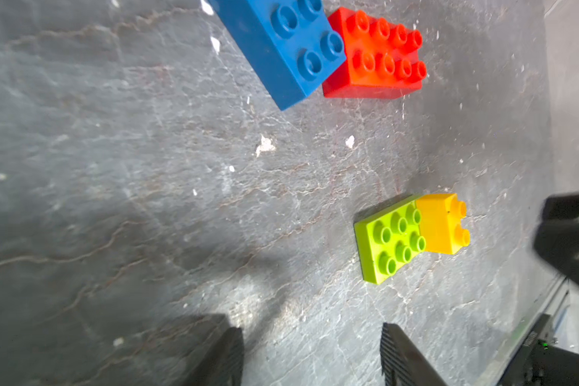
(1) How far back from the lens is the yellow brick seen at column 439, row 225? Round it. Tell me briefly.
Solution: Its depth is about 6 inches.
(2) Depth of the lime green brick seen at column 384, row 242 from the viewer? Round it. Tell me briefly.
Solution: That's 5 inches.
